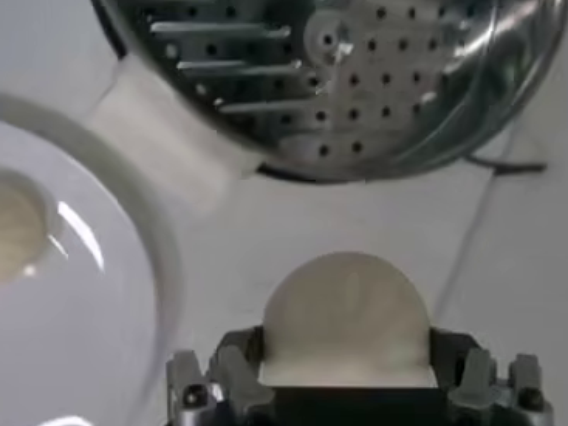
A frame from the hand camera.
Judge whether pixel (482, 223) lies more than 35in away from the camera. No
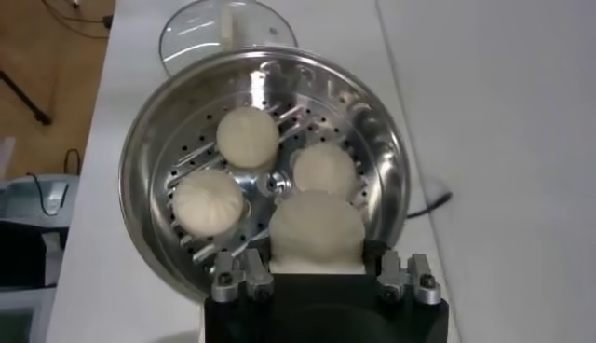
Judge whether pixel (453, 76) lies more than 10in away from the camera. Yes
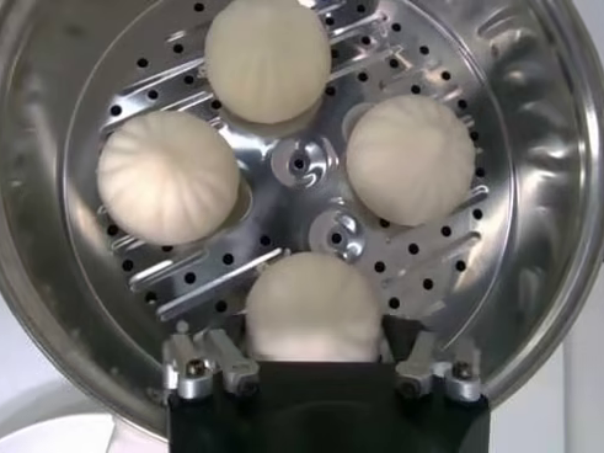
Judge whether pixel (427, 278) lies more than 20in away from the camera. No
